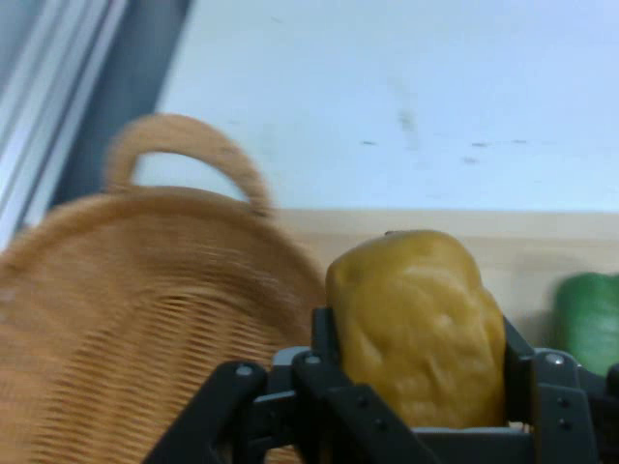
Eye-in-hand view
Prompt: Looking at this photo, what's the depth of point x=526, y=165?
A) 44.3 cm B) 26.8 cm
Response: A

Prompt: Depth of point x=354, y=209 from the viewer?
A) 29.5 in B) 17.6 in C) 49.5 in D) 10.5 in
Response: B

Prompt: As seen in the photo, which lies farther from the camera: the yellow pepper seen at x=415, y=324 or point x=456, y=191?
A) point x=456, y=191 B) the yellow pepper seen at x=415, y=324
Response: A

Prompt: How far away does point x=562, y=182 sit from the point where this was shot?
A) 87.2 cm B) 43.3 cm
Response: B

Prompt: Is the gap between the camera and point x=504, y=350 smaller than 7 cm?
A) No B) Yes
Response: A

